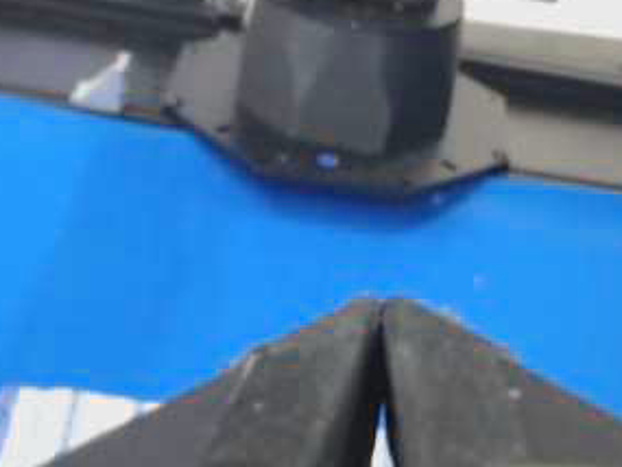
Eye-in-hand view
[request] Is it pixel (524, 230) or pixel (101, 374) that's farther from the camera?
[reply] pixel (524, 230)
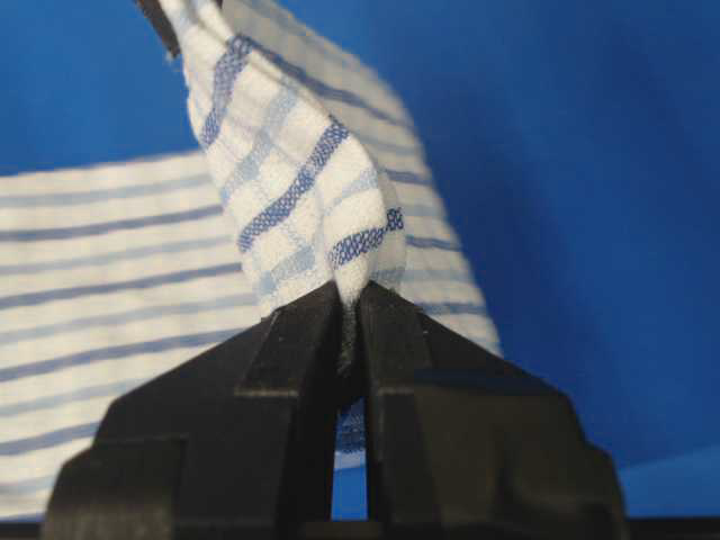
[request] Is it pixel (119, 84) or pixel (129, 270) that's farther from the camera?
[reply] pixel (119, 84)
